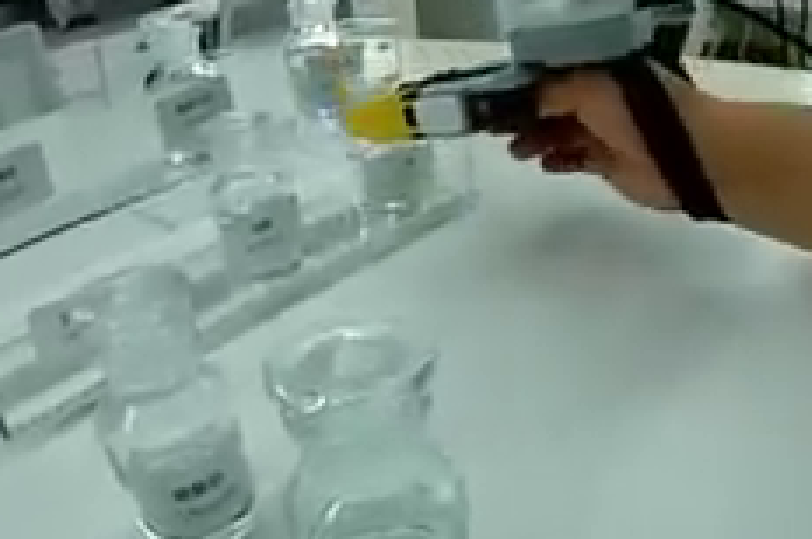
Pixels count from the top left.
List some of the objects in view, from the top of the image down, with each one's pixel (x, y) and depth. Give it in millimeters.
- clear glass bottle: [190, 92]; 391 mm
- clear glass bottle: [397, 180]; 454 mm
- clear glass bottle: [253, 194]; 386 mm

